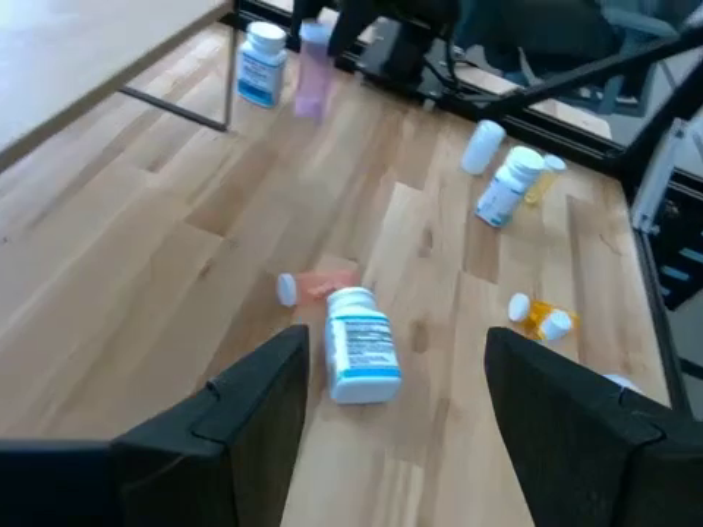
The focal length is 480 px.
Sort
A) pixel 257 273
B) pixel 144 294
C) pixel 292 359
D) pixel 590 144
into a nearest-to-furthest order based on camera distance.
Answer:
pixel 292 359 < pixel 144 294 < pixel 257 273 < pixel 590 144

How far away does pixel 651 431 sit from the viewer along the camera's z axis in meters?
0.060

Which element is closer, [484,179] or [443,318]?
[443,318]

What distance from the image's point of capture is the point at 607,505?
63 millimetres

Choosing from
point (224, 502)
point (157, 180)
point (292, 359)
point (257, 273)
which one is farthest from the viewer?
point (157, 180)

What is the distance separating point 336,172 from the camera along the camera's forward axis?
0.534 m

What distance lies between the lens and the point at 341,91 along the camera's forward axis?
2.135ft

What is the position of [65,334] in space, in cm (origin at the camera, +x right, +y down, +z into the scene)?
(-20.2, 5.0, 33.8)

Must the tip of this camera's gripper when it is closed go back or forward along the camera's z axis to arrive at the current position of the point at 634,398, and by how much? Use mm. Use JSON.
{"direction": "back", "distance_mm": 39}

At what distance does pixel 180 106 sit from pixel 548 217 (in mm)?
456

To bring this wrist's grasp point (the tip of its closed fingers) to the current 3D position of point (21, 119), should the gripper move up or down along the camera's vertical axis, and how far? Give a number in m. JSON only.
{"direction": "up", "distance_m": 0.097}

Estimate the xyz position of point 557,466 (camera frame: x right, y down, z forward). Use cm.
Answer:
(3.3, 3.3, 7.5)

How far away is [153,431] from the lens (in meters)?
0.061

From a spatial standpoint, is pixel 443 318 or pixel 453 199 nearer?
pixel 443 318

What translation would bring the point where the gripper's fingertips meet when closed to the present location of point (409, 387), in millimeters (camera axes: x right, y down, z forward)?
(34, 80, 271)

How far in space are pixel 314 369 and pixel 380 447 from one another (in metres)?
0.076

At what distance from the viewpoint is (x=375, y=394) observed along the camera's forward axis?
0.348 m

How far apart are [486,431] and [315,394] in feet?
0.458

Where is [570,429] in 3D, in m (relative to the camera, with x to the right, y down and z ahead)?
(0.034, 0.025, 0.071)

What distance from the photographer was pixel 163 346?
0.351 metres

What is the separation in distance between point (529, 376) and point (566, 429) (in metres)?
0.012

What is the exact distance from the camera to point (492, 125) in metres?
0.562

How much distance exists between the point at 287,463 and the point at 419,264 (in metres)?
0.397

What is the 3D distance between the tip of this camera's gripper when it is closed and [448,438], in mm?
282

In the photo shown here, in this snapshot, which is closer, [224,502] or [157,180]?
[224,502]

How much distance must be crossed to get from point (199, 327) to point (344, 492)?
0.162 meters

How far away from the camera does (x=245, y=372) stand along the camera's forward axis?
80 mm
